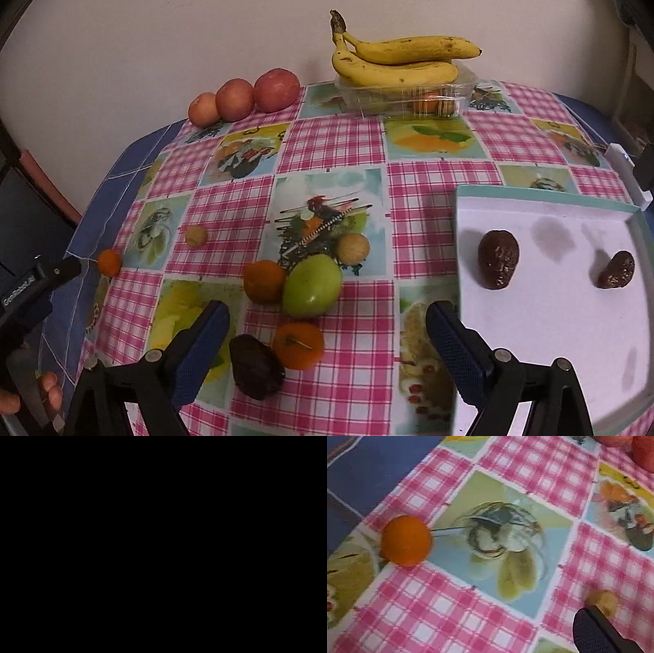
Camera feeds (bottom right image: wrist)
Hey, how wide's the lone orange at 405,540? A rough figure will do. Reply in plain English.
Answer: That'd be about 39 mm.
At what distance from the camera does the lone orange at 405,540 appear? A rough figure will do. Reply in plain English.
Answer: 212 mm.
